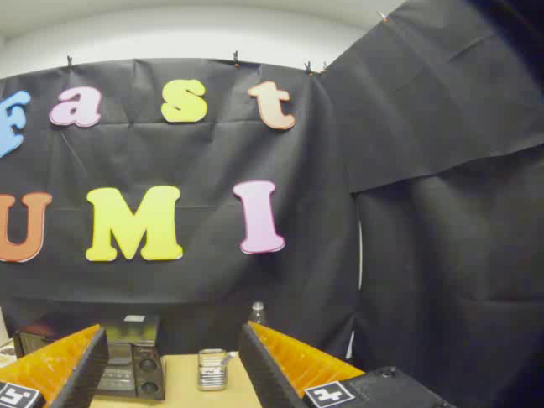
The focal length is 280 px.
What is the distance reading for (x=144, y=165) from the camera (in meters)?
0.923

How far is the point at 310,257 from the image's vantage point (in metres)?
1.060

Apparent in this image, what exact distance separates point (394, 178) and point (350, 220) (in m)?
0.289

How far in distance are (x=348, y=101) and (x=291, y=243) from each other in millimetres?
747

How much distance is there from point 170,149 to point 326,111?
29.86 inches

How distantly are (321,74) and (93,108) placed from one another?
111.4 centimetres

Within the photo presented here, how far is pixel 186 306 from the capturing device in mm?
855

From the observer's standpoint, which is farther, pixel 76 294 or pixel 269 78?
pixel 269 78

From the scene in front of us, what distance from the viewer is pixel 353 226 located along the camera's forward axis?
3.632ft

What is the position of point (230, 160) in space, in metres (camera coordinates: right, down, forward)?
(-0.155, -0.190, 1.029)

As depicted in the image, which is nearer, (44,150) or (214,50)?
(44,150)

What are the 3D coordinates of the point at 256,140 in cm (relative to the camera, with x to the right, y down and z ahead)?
(-5.1, -29.2, 108.4)

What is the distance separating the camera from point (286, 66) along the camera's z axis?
127.2cm

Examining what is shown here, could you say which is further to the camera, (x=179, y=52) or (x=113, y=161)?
(x=179, y=52)

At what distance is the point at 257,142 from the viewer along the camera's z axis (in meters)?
1.086

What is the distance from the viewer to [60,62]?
828 millimetres

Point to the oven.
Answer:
(134, 365)

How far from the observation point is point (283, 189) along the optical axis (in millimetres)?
1064
